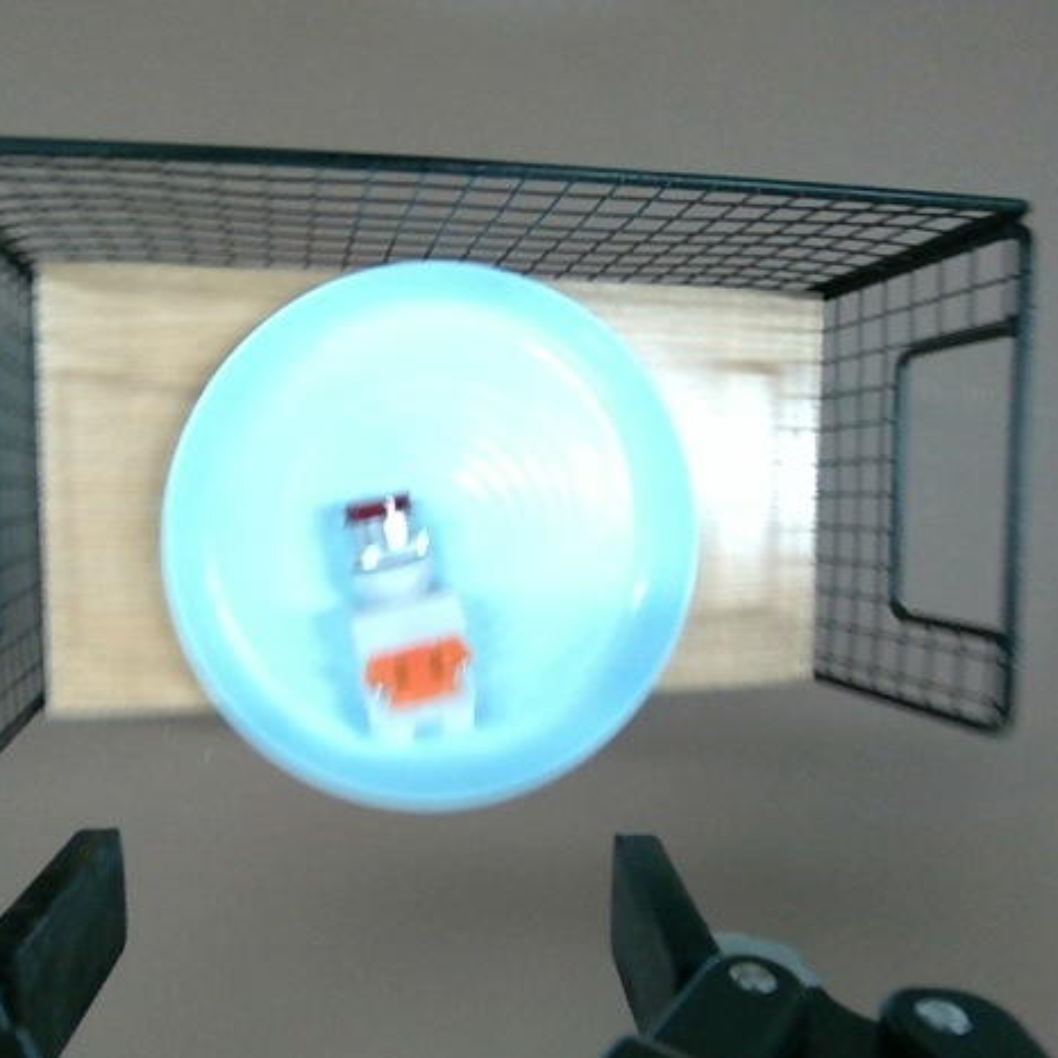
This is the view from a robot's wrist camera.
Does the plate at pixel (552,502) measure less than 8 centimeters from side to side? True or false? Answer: false
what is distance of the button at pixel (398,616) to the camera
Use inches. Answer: 11.2
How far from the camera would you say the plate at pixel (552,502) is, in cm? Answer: 31.9
